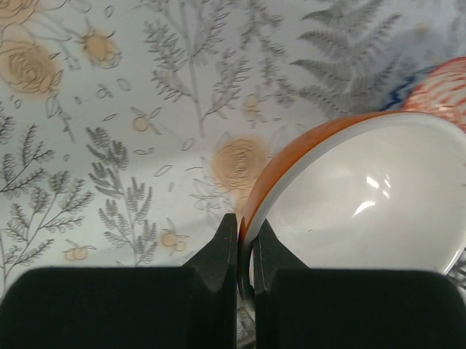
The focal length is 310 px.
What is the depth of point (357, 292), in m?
0.033
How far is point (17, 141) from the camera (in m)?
0.177
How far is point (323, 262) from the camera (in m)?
0.175
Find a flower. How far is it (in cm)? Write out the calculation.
Position in the image: (25, 65)
Edges: (6, 82), (42, 46)
Apparent size = √((42 − 6)² + (82 − 46)²) = 51 px
Actual size ≈ 2.7 cm
Depth = focal length × actual size / apparent size = 310 × 2.7 / 51 = 16.4 cm
